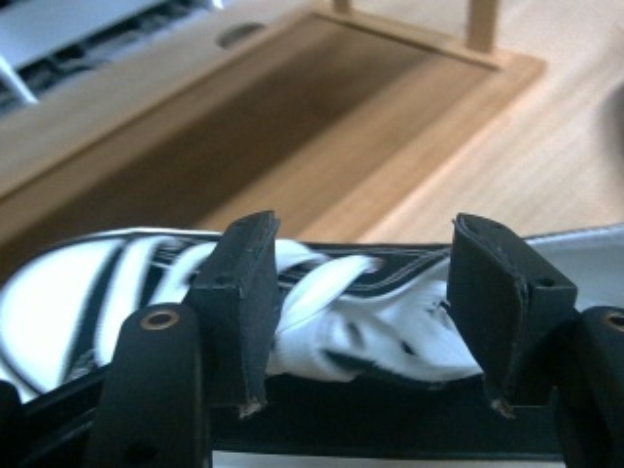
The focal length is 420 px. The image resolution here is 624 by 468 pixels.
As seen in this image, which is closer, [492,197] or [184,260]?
[184,260]

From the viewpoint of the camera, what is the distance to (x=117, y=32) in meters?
1.74

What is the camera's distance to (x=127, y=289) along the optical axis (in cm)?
14.5

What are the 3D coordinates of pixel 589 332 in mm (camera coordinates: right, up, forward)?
(43, -15, 64)

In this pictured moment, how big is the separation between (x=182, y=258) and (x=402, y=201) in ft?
0.40

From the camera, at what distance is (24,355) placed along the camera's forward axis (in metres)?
0.14

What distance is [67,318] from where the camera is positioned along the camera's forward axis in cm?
14.8

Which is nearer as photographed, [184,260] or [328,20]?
[184,260]

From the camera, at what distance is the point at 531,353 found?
2.85 inches

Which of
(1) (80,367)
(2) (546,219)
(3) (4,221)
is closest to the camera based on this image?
(1) (80,367)

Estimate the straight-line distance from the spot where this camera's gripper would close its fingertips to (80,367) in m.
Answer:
0.09

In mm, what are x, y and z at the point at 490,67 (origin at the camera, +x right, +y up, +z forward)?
(117, 110, 273)

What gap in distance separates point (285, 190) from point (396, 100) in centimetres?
9.9

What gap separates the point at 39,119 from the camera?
367mm

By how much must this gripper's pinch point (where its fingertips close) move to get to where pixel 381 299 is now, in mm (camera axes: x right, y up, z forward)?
(5, -11, 3)

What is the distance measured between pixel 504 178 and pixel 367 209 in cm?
7.5

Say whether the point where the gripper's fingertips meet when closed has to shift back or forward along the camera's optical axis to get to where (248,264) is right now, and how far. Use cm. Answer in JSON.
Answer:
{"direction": "back", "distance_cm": 3.1}

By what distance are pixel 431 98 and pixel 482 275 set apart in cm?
21.1

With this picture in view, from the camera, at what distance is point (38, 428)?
0.06 m

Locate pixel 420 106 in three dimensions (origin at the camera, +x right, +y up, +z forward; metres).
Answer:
(0.069, 0.081, 0.266)

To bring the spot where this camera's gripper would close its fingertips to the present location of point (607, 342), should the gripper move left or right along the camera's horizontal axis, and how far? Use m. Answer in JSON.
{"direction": "right", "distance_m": 0.030}

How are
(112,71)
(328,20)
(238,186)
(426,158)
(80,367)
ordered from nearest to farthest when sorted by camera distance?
(80,367), (426,158), (238,186), (328,20), (112,71)

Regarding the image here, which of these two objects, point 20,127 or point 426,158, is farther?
point 20,127

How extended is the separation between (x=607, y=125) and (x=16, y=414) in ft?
0.92

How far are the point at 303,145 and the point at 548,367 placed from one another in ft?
0.70

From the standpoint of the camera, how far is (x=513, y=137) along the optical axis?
0.779 ft

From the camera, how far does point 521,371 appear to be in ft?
0.24
